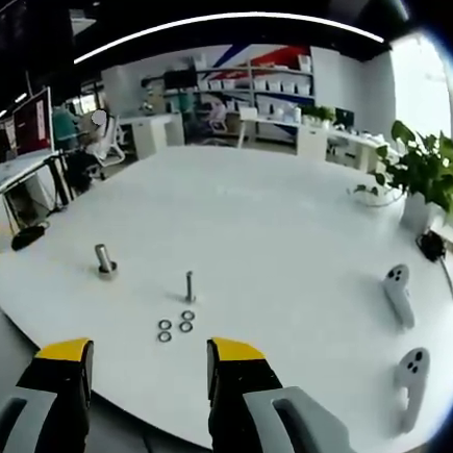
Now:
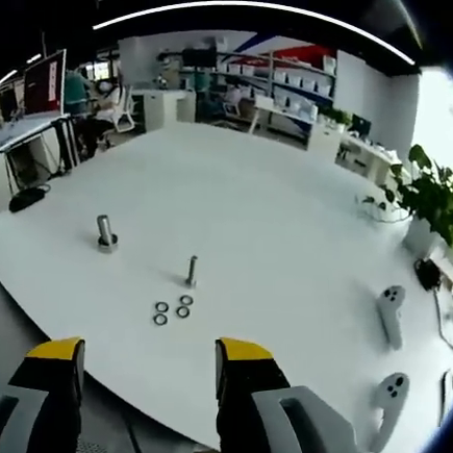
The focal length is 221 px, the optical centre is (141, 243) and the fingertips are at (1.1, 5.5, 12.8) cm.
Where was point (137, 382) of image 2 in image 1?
[149, 400]
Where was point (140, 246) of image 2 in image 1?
[139, 269]
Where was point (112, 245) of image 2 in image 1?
[112, 272]
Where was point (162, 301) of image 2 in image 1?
[165, 319]
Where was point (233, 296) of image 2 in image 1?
[234, 305]
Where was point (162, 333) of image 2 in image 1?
[167, 350]
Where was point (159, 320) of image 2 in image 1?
[163, 337]
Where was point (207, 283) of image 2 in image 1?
[207, 297]
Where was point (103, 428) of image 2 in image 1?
[122, 449]
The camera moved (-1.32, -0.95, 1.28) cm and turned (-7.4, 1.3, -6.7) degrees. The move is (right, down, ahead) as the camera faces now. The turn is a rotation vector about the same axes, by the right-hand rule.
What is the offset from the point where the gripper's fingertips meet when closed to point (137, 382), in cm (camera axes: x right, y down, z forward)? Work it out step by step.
Match in image 1: (149, 400)
Lens distortion: too large to triangulate
Depth ≈ 21.9 cm
Right of the camera ≈ -0.4 cm
Down from the camera ≈ 16.1 cm
From the fingertips = (right, down, depth) − fingertips = (-0.4, 16.1, 21.9) − (1.1, 5.5, 12.8) = (-1.5, 10.6, 9.1) cm
Would closing now pinch that exact spot? no
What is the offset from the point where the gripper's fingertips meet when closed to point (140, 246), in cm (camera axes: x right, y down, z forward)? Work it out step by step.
Match in image 1: (139, 269)
Lens distortion: small
Corrected for the turn = (139, 269) rotated by (7.4, -1.3, 6.7) degrees = (133, 240)
Parallax in x = 133 − 140 = -7 px, too small to triangulate
Depth ≈ 38.6 cm
Right of the camera = (x − centre x) × depth ÷ focal length = (140 − 141) × 38.6 ÷ 221 = -0.2 cm
Down from the camera = (y − centre y) × depth ÷ focal length = (246 − 243) × 38.6 ÷ 221 = 0.5 cm
From the fingertips = (right, down, depth) − fingertips = (-0.2, 0.5, 38.6) − (1.1, 5.5, 12.8) = (-1.3, -5.0, 25.8) cm
Would closing now pinch that exact spot? no
